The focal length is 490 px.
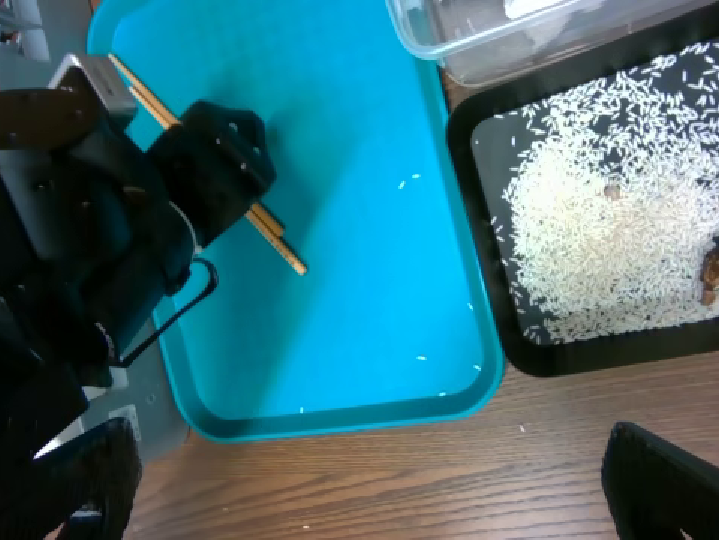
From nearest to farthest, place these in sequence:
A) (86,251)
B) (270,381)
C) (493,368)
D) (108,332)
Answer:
(86,251), (108,332), (493,368), (270,381)

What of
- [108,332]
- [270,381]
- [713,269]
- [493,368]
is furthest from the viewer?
[270,381]

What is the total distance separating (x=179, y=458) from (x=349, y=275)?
0.879 feet

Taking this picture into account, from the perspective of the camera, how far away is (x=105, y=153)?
0.635 ft

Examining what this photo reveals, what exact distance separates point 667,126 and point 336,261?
0.245 meters

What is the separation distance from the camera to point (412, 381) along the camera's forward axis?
0.379 meters

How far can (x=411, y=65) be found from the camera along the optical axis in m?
0.351

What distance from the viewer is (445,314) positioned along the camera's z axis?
1.191 ft

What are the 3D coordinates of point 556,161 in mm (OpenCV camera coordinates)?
(132, -73, 321)

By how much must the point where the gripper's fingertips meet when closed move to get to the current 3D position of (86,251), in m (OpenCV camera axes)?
(-0.114, -0.042, 0.107)

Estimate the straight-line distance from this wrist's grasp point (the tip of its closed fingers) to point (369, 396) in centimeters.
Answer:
30.7

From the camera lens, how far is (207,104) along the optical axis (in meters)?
0.303

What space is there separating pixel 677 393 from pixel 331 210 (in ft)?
0.901

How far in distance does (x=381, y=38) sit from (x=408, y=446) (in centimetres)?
31.5

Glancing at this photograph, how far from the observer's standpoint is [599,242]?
317 millimetres

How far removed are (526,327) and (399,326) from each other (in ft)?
0.310

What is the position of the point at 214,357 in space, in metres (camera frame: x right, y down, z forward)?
(-0.132, 0.080, 0.447)

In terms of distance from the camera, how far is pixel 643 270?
0.310 meters

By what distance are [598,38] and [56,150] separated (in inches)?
12.07

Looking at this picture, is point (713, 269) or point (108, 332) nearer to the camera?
point (108, 332)

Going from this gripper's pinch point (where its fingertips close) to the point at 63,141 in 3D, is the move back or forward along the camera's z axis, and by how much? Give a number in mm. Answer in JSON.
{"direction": "forward", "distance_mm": 80}

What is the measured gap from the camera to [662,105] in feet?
0.968

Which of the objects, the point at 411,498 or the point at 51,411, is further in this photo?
the point at 411,498

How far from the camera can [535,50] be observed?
30.2 centimetres

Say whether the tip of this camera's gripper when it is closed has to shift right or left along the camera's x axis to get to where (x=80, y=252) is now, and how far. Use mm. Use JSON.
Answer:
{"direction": "left", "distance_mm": 116}

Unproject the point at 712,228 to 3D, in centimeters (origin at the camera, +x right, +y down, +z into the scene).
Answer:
(21.7, -2.5, 29.3)

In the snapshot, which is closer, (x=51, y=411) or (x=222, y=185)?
(x=51, y=411)
